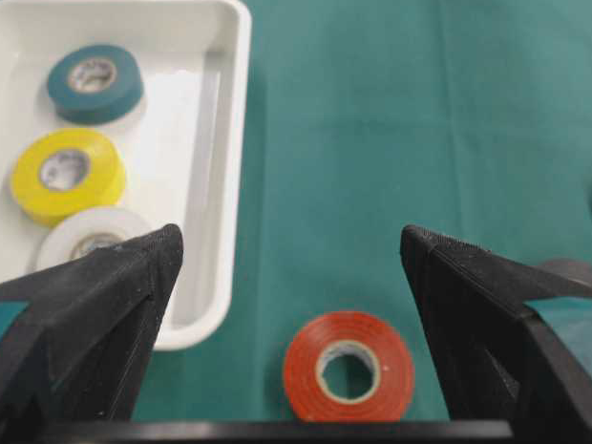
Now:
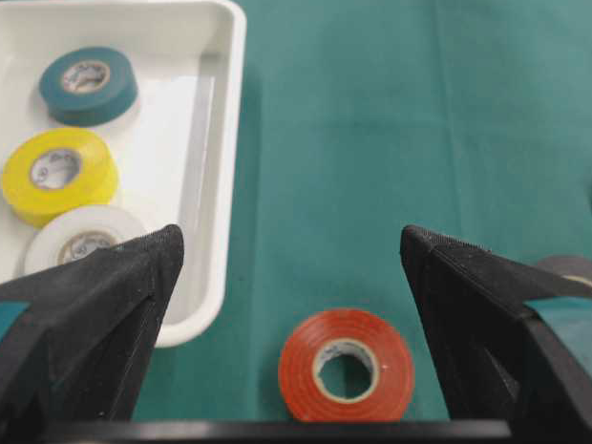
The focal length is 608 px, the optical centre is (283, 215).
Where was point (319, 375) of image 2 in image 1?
[322, 376]
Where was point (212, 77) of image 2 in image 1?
[217, 76]
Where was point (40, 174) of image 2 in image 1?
[49, 174]
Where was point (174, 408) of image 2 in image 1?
[182, 406]
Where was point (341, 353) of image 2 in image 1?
[343, 354]
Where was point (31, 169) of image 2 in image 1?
[40, 169]
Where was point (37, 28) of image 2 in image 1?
[43, 25]
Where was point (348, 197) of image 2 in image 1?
[351, 197]
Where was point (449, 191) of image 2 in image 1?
[450, 192]
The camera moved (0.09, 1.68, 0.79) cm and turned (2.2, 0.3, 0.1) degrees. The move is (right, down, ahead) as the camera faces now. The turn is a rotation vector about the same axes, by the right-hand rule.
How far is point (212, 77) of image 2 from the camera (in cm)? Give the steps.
In image 1: (217, 76)
Lens distortion: small
With the camera's turn undone = (217, 76) rotated by (-2.2, -0.3, -0.1) degrees = (214, 100)
Shift in y = 100 - 77 = 23 px
Pixels from centre = 100 - 215 = -115 px
Depth = (focal length * move down - pixels from centre * move ahead) / shift = (608 * 1.68 - (-115) * 0.79) / 23 = (1021.44 - (-90.85)) / 23 = 1112.29 / 23 = 48.4 cm
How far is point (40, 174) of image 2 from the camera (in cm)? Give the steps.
In image 1: (49, 174)
Lens distortion: small
With the camera's turn undone = (49, 174) rotated by (-2.2, -0.3, -0.1) degrees = (46, 198)
Shift in y = 198 - 174 = 24 px
Pixels from centre = 198 - 215 = -17 px
Depth = (focal length * move down - pixels from centre * move ahead) / shift = (608 * 1.68 - (-17) * 0.79) / 24 = (1021.44 - (-13.43)) / 24 = 1034.87 / 24 = 43.1 cm
